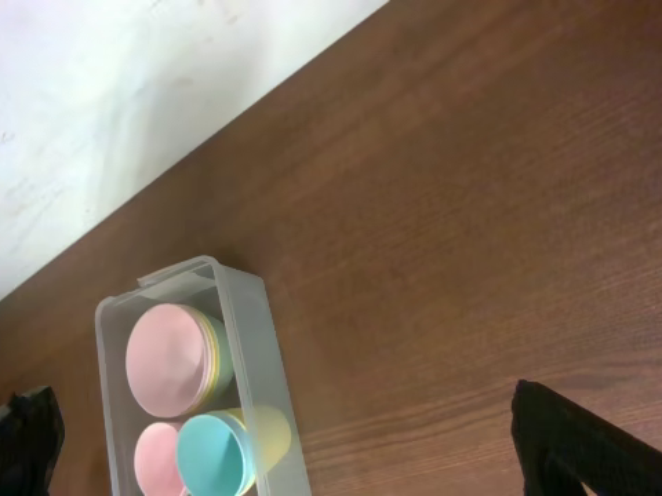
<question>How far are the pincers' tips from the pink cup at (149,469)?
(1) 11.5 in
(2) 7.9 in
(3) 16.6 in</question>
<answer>3</answer>
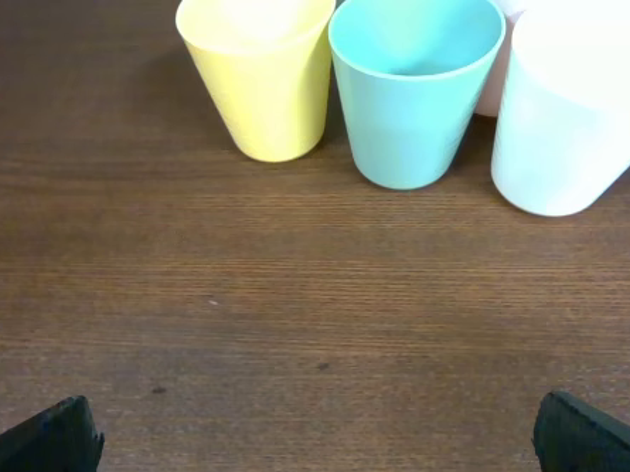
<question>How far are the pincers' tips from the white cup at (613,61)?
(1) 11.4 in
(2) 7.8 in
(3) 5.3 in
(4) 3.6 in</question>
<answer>2</answer>
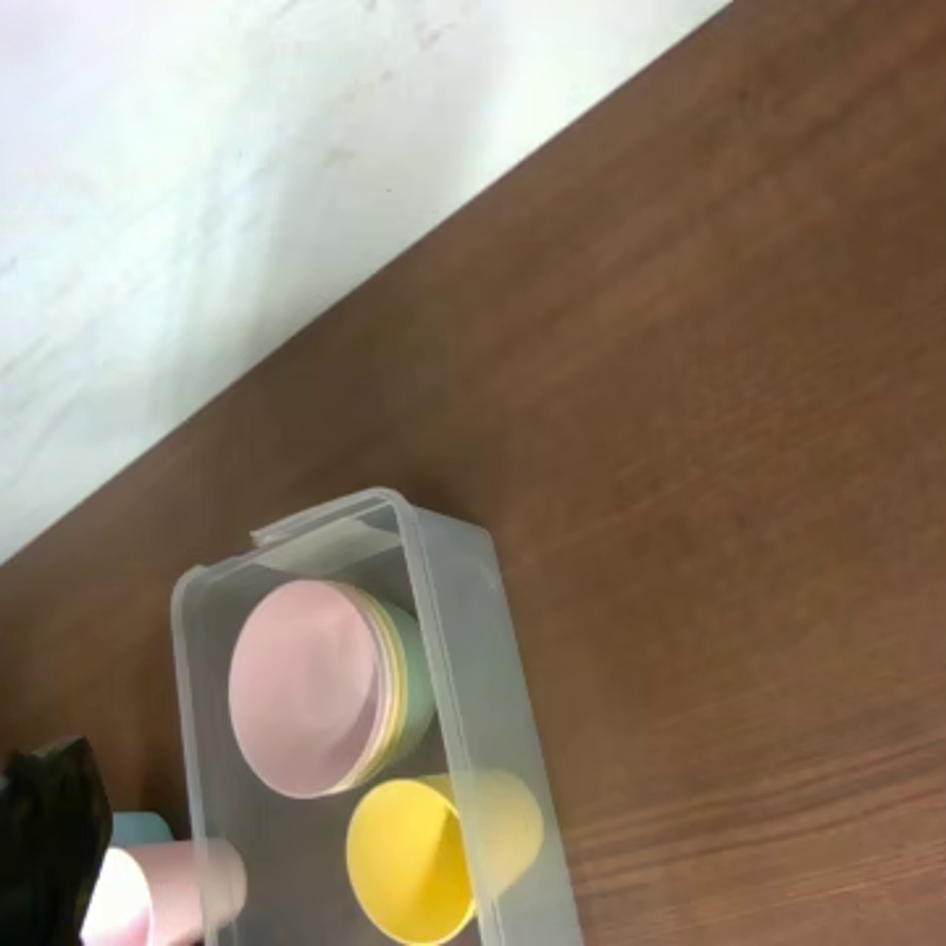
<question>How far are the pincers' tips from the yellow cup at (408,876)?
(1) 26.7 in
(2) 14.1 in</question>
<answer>2</answer>
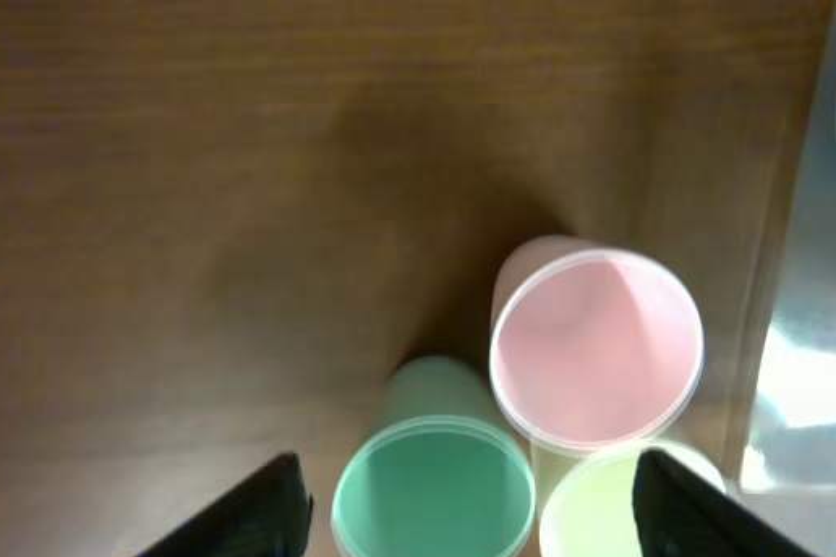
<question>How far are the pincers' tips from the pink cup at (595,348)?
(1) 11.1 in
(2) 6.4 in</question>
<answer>2</answer>
